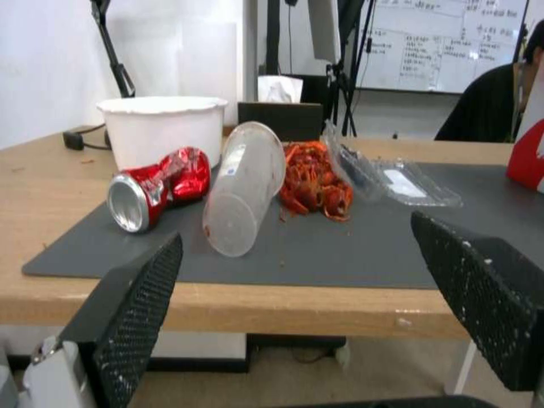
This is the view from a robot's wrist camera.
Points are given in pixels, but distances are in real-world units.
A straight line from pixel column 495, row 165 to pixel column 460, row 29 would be 228.8 centimeters long.
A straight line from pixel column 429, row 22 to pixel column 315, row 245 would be 268.9 centimeters long.
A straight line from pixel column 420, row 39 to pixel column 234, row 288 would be 275.0 centimeters long.
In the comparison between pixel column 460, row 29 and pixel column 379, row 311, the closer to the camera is pixel column 379, row 311.
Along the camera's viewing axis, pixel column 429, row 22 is 233.7 centimeters out.
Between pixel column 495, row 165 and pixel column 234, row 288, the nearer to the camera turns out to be pixel column 234, row 288.
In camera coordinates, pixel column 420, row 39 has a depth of 237.2 centimeters.
